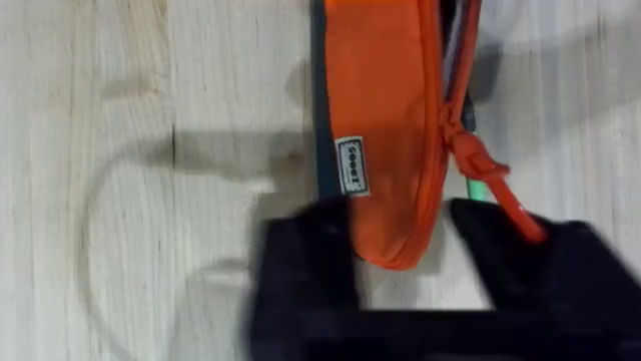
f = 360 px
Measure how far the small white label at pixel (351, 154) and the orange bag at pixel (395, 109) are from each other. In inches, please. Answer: roughly 1.4 in
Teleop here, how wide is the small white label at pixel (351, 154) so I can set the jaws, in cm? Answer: roughly 1.6 cm
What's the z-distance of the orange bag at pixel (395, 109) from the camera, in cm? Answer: roughly 19.5 cm
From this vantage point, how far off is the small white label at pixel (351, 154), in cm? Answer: roughly 21.3 cm
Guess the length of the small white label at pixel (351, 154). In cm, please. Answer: roughly 3.4 cm
